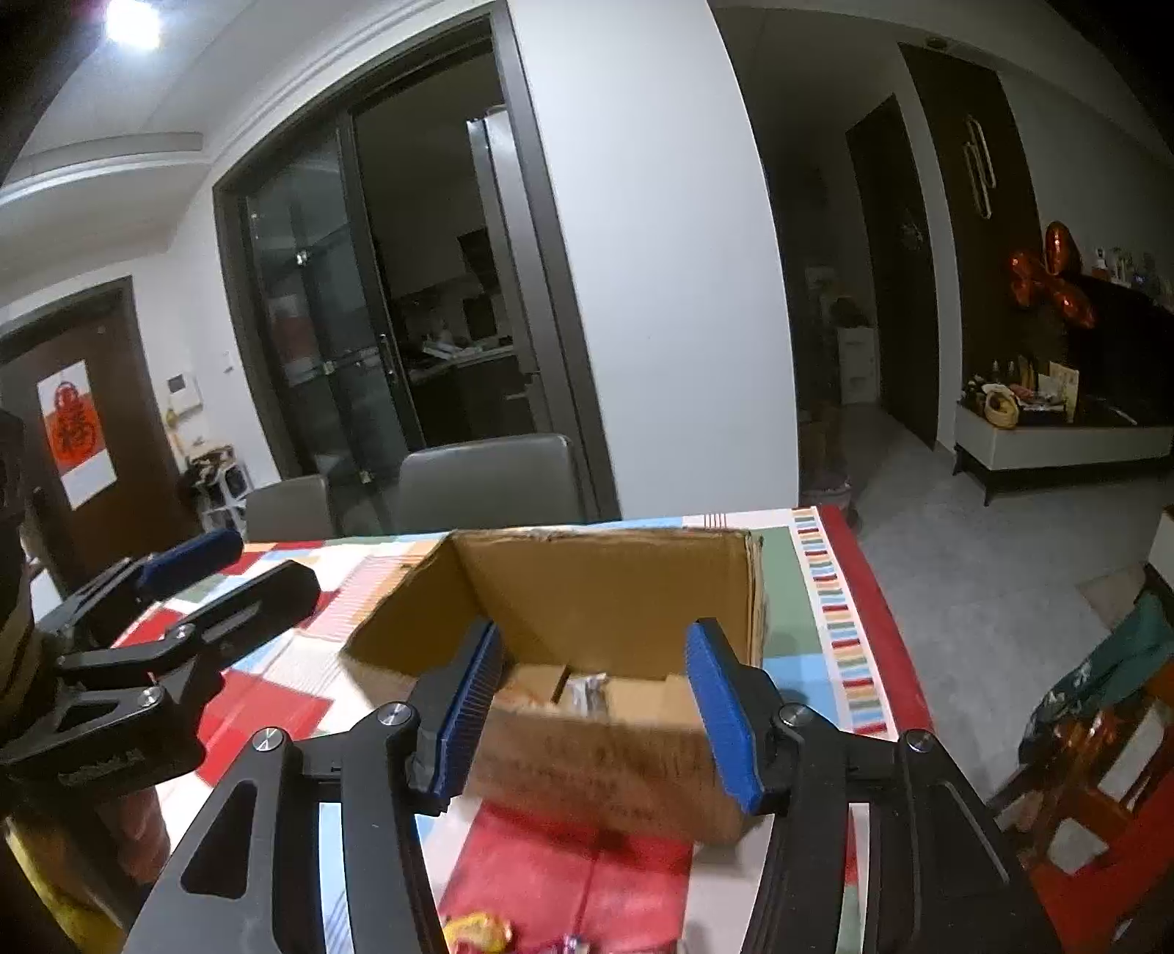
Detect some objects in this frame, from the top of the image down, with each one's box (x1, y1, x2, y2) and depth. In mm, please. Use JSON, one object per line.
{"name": "brown wooden door", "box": [847, 97, 938, 448], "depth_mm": 1789}
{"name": "glass sliding door", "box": [245, 126, 420, 534], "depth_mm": 1555}
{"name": "white drawer cabinet", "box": [837, 327, 878, 404], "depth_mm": 2782}
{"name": "gray chair", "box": [396, 434, 584, 533], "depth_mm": 726}
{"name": "gray chair", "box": [245, 474, 339, 542], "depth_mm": 860}
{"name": "cardboard box", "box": [341, 529, 765, 843], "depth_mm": 325}

